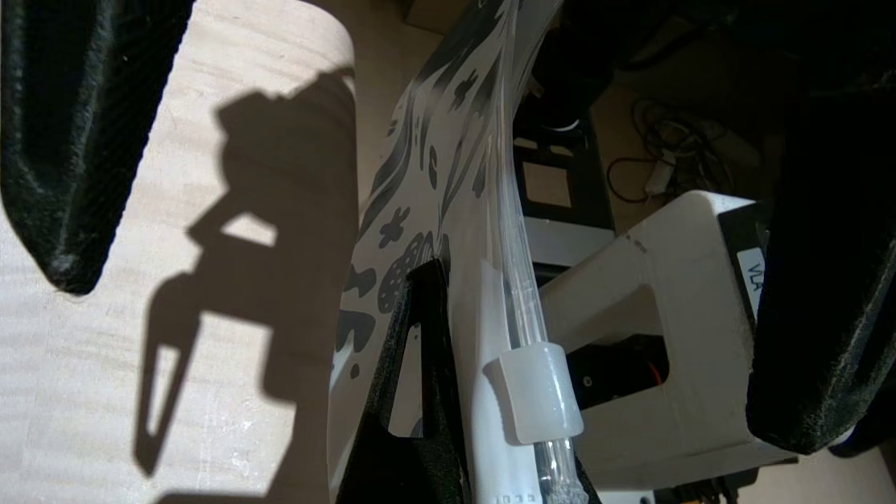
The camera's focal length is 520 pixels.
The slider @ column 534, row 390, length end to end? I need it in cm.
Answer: 1.2
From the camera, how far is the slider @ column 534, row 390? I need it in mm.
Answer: 66
